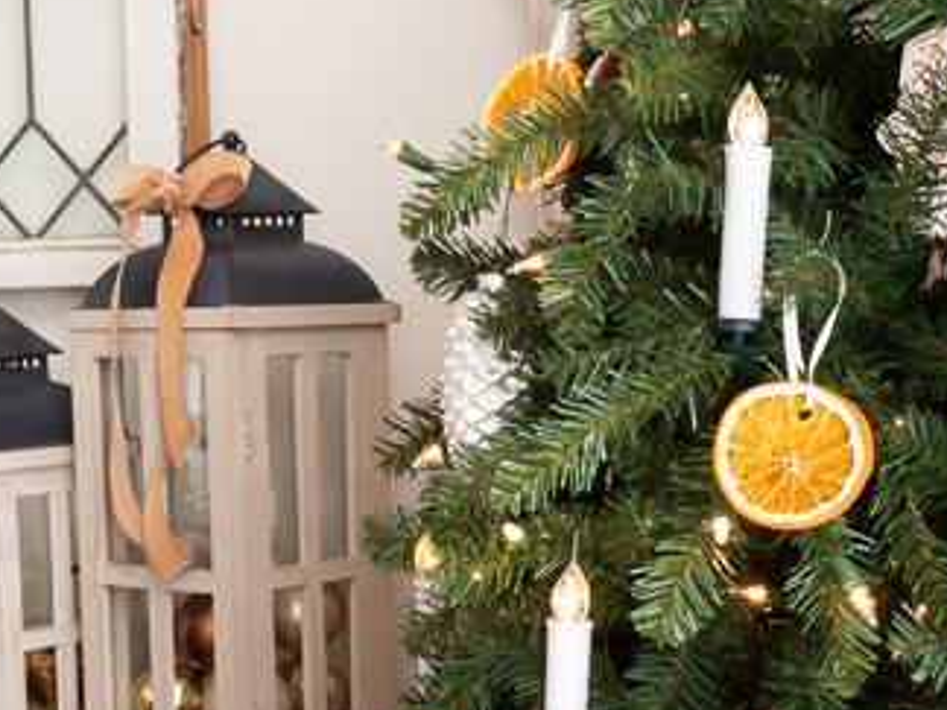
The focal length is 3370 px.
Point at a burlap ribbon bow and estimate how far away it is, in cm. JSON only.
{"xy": [170, 322], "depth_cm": 185.5}
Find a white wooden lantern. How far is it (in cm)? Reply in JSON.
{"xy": [252, 536], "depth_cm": 188.0}
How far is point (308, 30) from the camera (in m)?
2.122
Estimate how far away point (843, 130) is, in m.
1.336
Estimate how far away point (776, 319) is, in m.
1.304
